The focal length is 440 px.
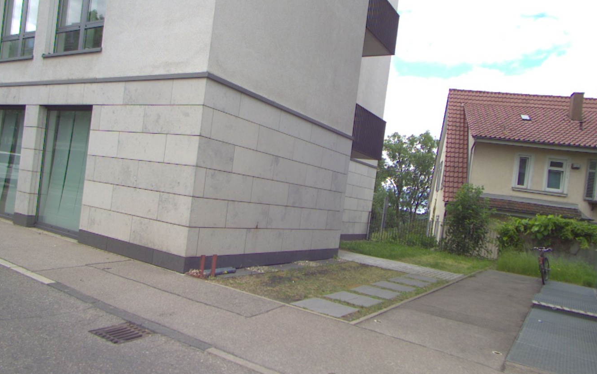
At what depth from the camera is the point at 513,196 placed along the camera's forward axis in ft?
70.1

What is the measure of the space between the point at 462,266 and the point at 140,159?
1065cm

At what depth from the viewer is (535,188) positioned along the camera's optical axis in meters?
21.2

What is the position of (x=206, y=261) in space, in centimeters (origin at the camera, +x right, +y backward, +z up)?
(-159, -751, -124)

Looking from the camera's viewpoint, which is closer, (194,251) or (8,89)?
(194,251)

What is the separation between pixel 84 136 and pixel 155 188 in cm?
320

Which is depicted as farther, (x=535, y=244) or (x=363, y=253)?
(x=535, y=244)

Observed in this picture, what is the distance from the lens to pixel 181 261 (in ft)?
24.4

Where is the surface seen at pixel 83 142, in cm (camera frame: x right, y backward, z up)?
(-488, -993, 97)

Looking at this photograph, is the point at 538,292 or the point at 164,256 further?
the point at 538,292

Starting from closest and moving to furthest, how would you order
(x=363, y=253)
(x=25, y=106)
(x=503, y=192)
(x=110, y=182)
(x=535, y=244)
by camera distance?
(x=110, y=182) → (x=25, y=106) → (x=363, y=253) → (x=535, y=244) → (x=503, y=192)

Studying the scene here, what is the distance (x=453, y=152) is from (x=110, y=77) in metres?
19.2

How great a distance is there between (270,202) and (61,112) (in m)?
5.50

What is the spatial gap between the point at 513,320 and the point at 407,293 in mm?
1852

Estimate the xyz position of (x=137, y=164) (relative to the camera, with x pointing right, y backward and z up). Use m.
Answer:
(-3.03, -8.22, 0.41)

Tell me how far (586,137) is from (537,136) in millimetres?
2388

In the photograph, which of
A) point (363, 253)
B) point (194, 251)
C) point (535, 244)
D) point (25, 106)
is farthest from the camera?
point (535, 244)

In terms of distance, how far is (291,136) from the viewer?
9842 mm

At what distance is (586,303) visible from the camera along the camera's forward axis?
9.01 metres

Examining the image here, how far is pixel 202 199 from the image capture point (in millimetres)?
7607

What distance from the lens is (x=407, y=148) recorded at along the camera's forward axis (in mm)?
68187

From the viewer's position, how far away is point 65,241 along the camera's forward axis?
8.88 metres

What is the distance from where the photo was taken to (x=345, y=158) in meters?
12.2
